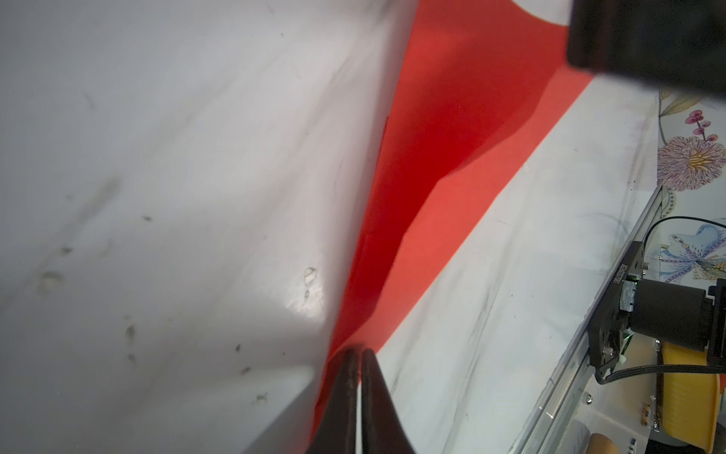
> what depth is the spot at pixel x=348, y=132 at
Maybe 3.5 inches.
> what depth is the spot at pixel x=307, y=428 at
Maybe 3.6 inches.
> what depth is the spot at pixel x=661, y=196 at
Maybe 18.3 inches.
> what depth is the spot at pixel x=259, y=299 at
Maybe 3.1 inches.
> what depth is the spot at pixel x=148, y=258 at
Maybe 2.4 inches.
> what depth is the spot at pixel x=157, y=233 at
Maybe 2.5 inches.
